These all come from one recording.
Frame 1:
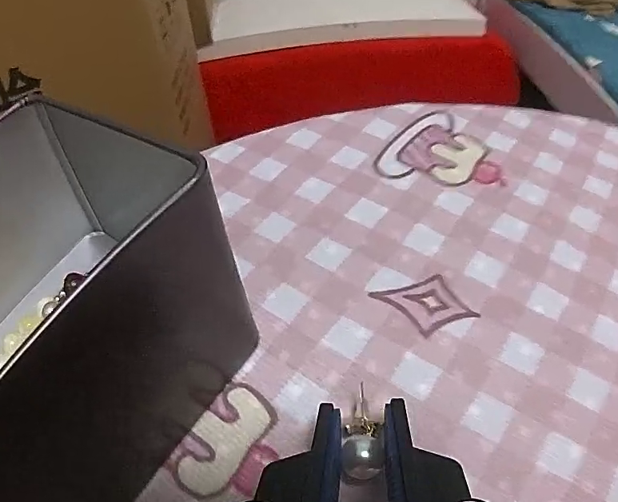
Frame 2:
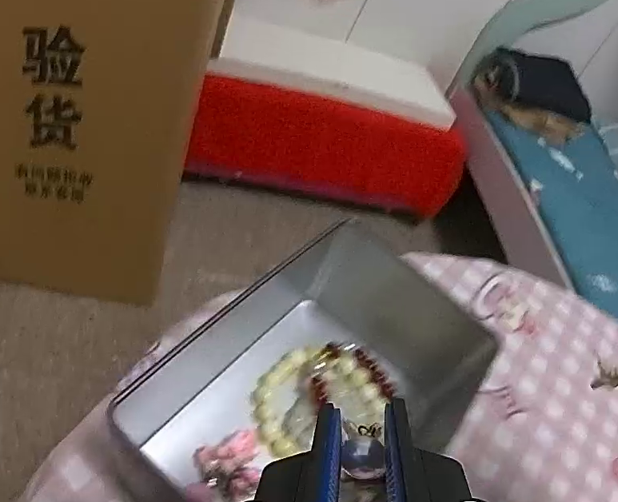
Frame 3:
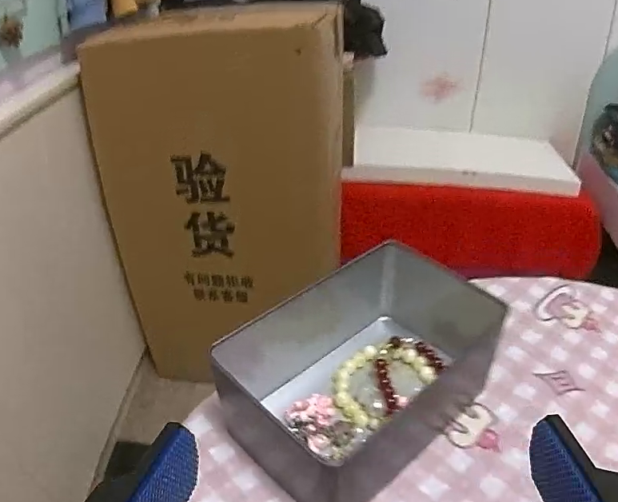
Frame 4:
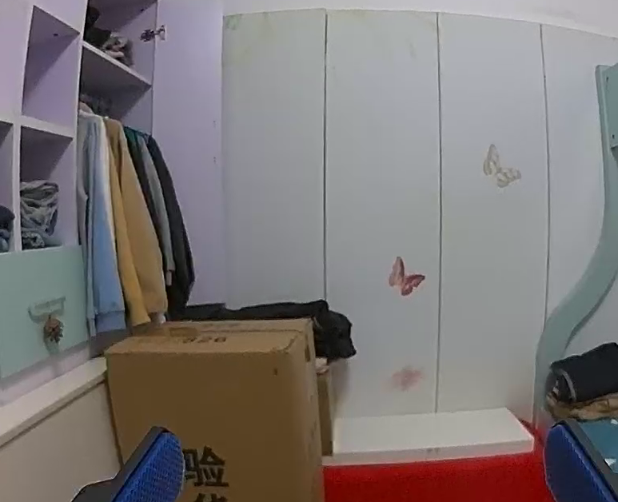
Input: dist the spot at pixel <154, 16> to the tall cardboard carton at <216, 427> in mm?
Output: 1427
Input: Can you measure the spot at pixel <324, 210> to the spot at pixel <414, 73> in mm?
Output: 584
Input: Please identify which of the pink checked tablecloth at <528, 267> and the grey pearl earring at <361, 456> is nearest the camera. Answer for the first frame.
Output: grey pearl earring
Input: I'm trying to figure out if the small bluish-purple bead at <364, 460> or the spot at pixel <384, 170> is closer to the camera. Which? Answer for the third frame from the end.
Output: small bluish-purple bead at <364, 460>
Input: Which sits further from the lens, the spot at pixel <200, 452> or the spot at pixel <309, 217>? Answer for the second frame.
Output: spot at pixel <309, 217>
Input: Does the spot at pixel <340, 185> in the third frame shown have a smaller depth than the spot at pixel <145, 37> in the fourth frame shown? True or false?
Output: true
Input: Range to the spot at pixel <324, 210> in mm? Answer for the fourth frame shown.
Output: 1691
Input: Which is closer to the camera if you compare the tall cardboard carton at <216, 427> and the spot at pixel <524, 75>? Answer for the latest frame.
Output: tall cardboard carton at <216, 427>
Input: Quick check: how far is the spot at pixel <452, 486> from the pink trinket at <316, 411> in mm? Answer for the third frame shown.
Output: 89
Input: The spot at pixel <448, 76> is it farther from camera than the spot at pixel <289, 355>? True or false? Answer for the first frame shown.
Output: true
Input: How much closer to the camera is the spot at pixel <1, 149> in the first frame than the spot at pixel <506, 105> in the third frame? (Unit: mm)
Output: 1294
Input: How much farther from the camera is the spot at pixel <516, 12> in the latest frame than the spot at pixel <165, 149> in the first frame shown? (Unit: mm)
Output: 1493
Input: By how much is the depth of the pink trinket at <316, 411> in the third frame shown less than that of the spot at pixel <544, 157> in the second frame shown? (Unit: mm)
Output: 959
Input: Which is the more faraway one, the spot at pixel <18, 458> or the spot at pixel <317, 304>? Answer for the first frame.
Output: spot at pixel <317, 304>
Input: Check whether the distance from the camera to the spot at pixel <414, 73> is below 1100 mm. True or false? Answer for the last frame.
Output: false
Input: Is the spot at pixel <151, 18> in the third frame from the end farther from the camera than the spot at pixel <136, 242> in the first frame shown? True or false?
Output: true
